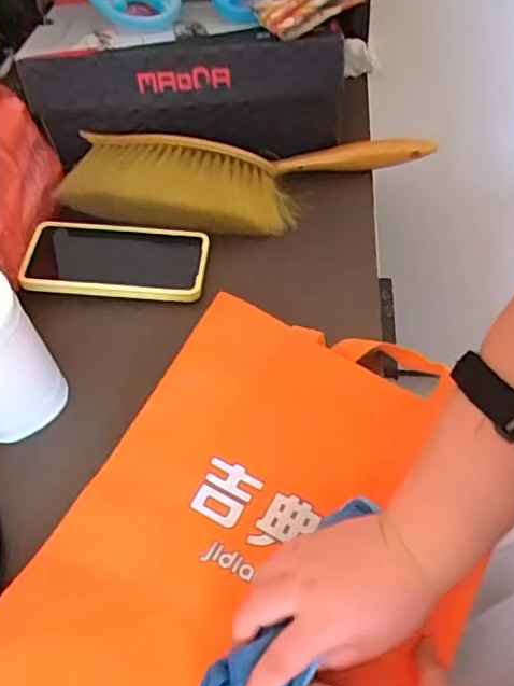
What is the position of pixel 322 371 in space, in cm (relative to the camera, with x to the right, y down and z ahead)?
(5.2, 2.2, 49.8)

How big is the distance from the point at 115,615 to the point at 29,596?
56 mm

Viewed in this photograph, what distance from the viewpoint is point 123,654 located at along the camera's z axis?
1.343 ft

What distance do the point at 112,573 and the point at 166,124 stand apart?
0.436 m

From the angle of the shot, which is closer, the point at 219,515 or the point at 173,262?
the point at 219,515

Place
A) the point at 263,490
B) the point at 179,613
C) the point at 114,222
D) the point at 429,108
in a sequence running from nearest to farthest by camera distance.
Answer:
the point at 179,613
the point at 263,490
the point at 114,222
the point at 429,108

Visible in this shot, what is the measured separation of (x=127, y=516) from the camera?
456mm

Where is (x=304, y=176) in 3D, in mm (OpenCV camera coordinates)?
(52, -181, 676)

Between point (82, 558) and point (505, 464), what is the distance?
0.283 meters

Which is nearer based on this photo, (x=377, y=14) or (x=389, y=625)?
(x=389, y=625)

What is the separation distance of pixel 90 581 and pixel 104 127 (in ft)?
1.436

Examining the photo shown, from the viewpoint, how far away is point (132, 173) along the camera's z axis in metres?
0.600

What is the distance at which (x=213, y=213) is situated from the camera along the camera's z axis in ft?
2.042

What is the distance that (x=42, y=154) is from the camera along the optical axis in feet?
2.099

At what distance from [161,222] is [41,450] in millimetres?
249

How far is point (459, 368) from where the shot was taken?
38.7 cm

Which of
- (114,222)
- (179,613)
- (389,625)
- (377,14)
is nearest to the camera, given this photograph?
(389,625)

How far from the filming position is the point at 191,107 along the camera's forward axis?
629 mm

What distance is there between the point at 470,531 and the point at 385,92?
26.57 inches

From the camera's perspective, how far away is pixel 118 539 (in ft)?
1.466

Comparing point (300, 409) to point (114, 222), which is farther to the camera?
point (114, 222)

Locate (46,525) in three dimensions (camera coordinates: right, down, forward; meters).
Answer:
(-0.159, 0.138, 0.492)

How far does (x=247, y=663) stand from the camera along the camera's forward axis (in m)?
0.376
